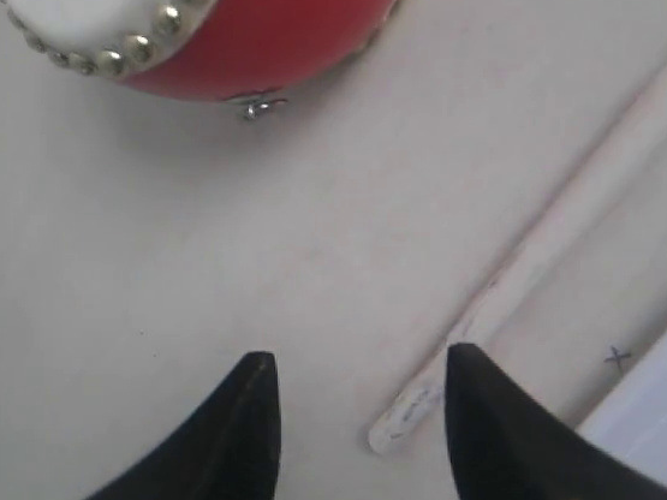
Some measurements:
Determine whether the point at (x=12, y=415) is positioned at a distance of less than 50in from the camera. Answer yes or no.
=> yes
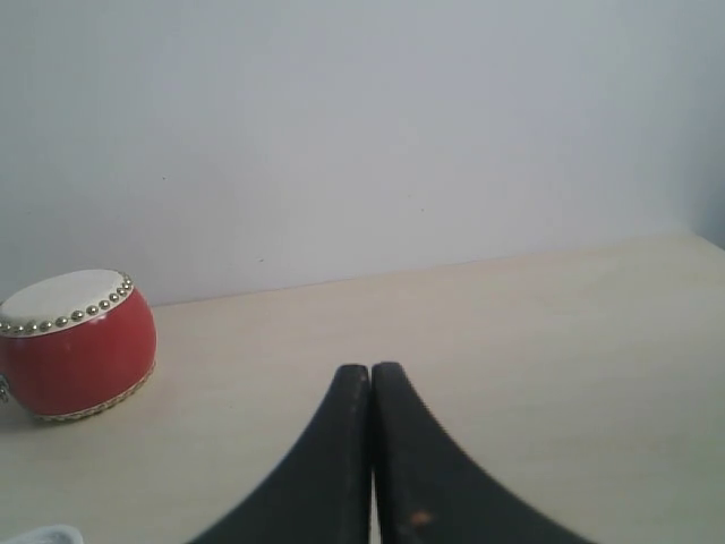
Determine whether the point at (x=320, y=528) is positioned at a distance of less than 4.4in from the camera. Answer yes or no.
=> yes
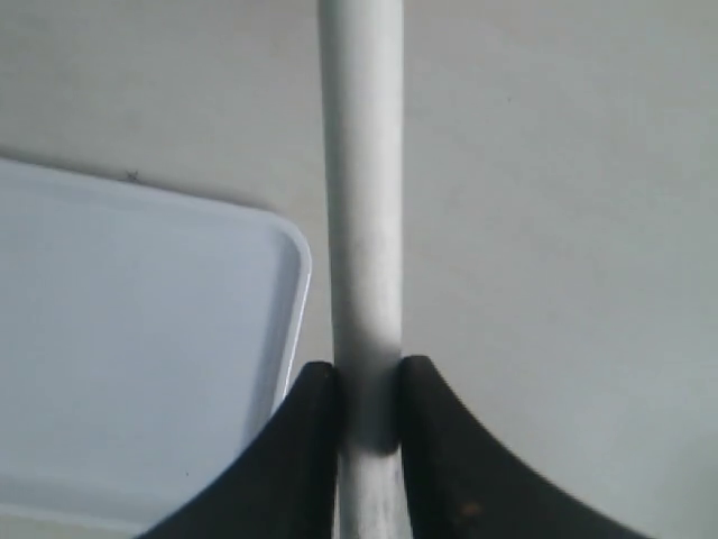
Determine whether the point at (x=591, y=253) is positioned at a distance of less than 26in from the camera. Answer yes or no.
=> yes
